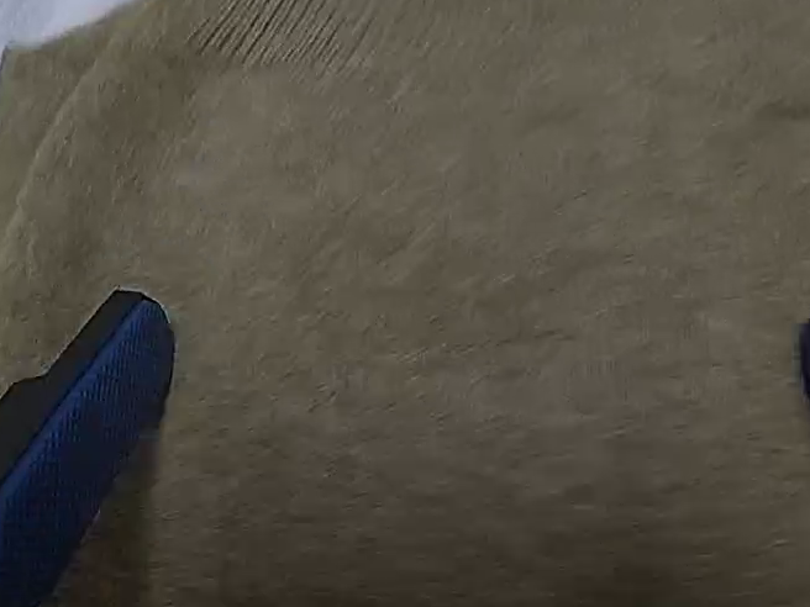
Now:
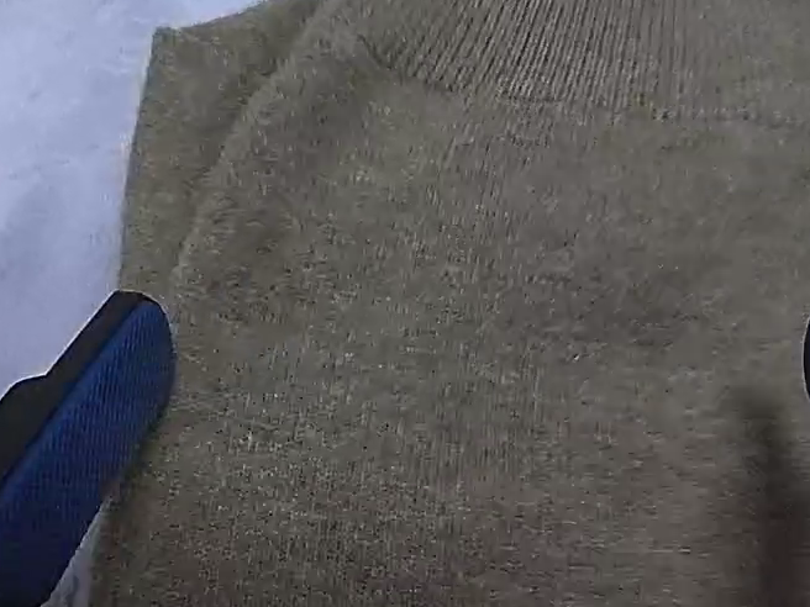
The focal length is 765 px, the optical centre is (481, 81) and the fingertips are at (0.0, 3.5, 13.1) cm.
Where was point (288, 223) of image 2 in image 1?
[99, 234]
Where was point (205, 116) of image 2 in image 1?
[37, 128]
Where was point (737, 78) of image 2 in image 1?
[637, 35]
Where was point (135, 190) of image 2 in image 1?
out of view
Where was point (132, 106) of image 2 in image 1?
out of view
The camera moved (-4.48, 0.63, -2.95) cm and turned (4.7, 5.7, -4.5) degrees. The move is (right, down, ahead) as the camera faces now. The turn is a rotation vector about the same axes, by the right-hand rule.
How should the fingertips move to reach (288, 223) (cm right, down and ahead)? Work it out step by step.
In image 1: (99, 234)
Lens distortion: too large to triangulate
Depth by eye ≈ 13.7 cm
Right of the camera ≈ -3.6 cm
Down from the camera ≈ 2.7 cm
Offset = (right, down, depth) − fingertips = (-3.6, 2.7, 13.7) − (0.0, 3.5, 13.1) = (-3.6, -0.8, 0.6) cm
Between the fingers? maybe
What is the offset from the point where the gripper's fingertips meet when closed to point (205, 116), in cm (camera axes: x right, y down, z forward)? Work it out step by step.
In image 1: (37, 128)
Lens distortion: too large to triangulate
Depth by eye ≈ 15.5 cm
Right of the camera ≈ -5.9 cm
Down from the camera ≈ 0.8 cm
Offset = (right, down, depth) − fingertips = (-5.9, 0.8, 15.5) − (0.0, 3.5, 13.1) = (-5.9, -2.7, 2.4) cm
Between the fingers? no
